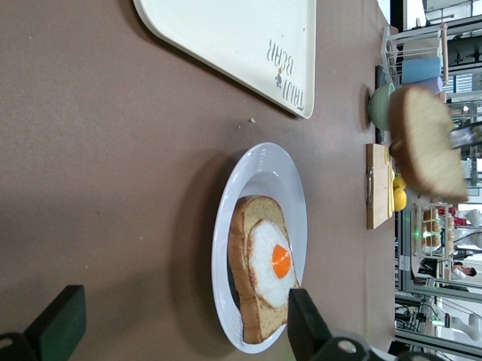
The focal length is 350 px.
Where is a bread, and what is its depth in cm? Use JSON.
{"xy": [429, 162], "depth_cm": 34.1}
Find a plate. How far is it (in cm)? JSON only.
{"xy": [266, 171], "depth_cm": 37.9}
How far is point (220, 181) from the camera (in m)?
0.354
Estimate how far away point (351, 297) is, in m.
0.788
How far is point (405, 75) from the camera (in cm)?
114.5
